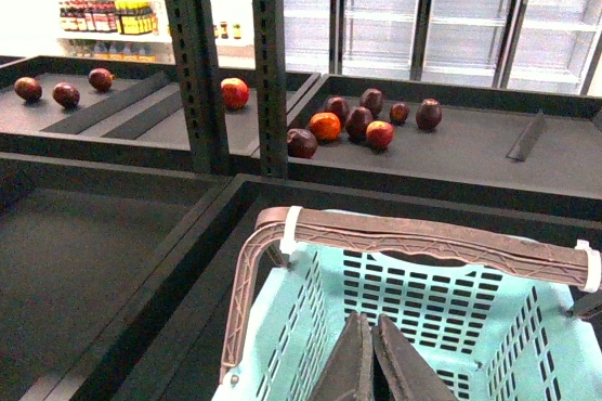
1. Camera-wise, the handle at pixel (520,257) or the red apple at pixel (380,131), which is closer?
The handle.
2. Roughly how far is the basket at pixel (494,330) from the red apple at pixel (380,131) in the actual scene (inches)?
Roughly 29.8 in.
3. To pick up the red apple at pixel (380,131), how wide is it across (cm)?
Roughly 7.1 cm.
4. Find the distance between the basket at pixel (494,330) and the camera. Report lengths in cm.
Roughly 53.4 cm.
